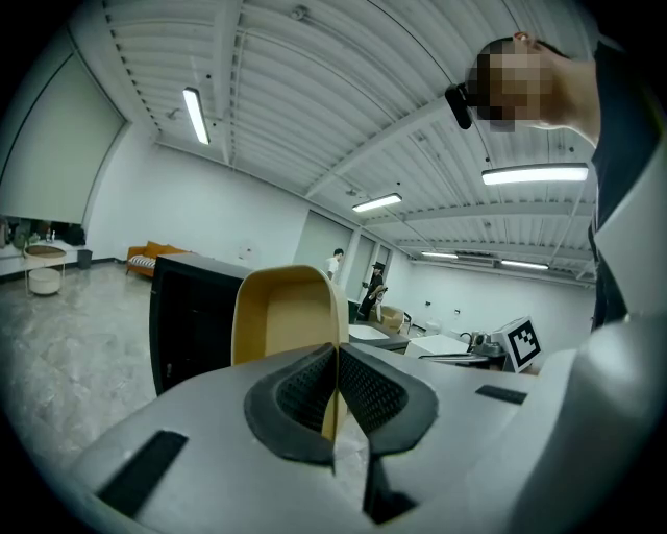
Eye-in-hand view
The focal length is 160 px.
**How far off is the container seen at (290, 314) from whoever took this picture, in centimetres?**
14.8 centimetres or so.

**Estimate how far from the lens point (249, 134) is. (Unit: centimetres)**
About 202.9 centimetres from the camera.

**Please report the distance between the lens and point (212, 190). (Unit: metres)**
Close to 2.699 metres.

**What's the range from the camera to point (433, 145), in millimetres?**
Its depth is about 1445 millimetres.

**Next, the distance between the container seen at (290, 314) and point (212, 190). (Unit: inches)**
I'd say 158.6 inches.

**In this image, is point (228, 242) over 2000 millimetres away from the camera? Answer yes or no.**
yes

